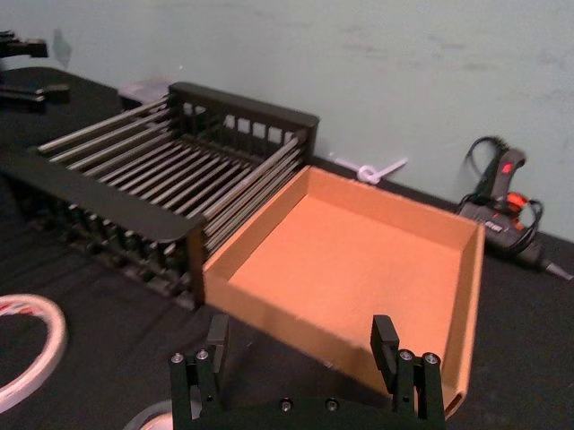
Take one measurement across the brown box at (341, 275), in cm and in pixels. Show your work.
Actual size ≈ 20.1 cm
Edges: (231, 238), (475, 322)
Size in the image = √((475 − 231)² + (322 − 238)²) = 258 px
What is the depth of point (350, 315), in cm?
29.9
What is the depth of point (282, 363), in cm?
26.0
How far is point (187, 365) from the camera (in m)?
0.152
